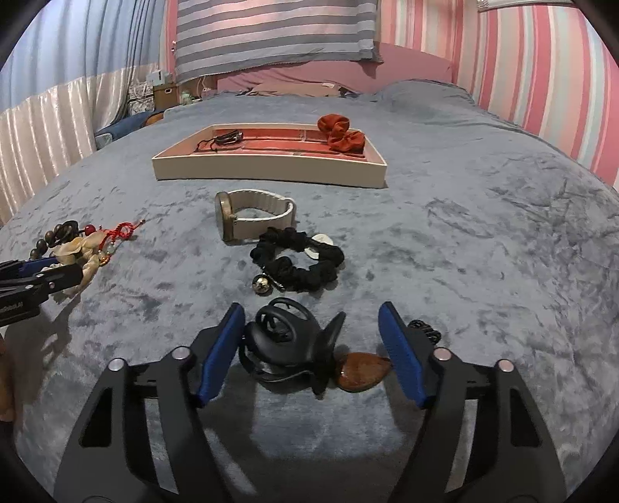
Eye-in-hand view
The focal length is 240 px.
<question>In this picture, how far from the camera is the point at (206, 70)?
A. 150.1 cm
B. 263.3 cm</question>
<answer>A.</answer>
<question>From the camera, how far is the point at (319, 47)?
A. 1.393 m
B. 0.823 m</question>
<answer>A.</answer>
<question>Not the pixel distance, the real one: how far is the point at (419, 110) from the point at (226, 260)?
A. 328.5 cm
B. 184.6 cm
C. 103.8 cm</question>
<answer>C.</answer>
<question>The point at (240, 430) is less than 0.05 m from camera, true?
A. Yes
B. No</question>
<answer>B.</answer>
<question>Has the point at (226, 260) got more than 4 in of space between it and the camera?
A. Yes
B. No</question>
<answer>A.</answer>
